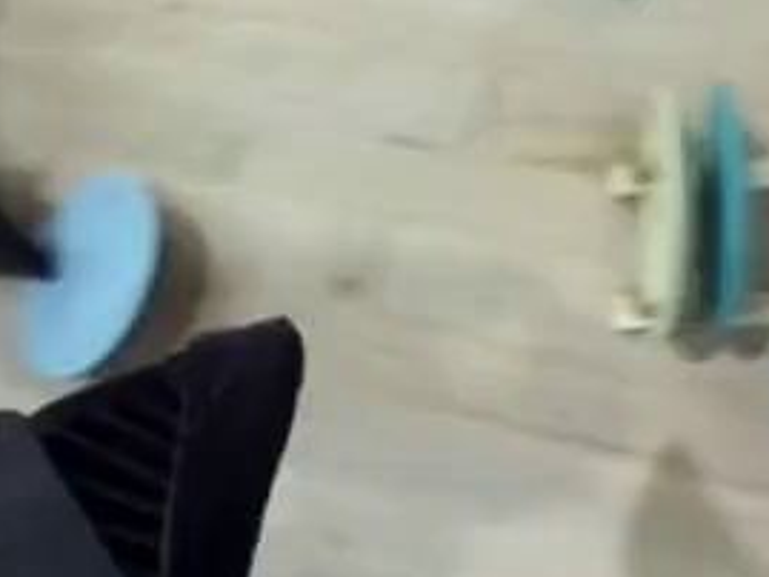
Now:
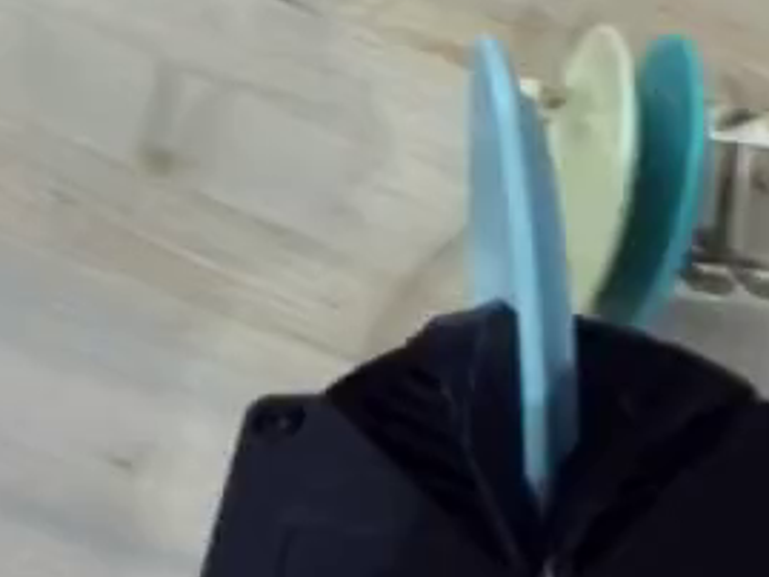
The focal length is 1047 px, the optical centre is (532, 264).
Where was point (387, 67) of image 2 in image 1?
[510, 183]
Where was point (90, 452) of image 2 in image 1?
[300, 536]
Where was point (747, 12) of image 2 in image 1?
out of view
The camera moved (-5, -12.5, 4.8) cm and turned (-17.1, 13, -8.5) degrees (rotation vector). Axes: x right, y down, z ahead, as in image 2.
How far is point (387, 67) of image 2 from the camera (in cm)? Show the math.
In image 1: (510, 183)
Lens distortion: small
With the camera's turn undone = (510, 183) rotated by (17.1, -13, 8.5) degrees = (294, -179)
Disparity in y = -179 - 67 = -246 px
Pixels from centre = -179 - 264 = -443 px
Depth = (focal length * move down - pixels from centre * move ahead) / disparity = (1047 * (-12.5) - (-443) * 4.8) / (-246) = (-13087.5 - (-2126.4)) / (-246) = -10961.1 / (-246) = 44.6 cm
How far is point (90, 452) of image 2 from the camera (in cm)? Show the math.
In image 1: (300, 536)
Lens distortion: small
With the camera's turn undone = (300, 536) rotated by (17.1, -13, 8.5) degrees = (25, 169)
Disparity in y = 169 - 452 = -283 px
Pixels from centre = 169 - 264 = -95 px
Depth = (focal length * move down - pixels from centre * move ahead) / disparity = (1047 * (-12.5) - (-95) * 4.8) / (-283) = (-13087.5 - (-456)) / (-283) = -12631.5 / (-283) = 44.6 cm
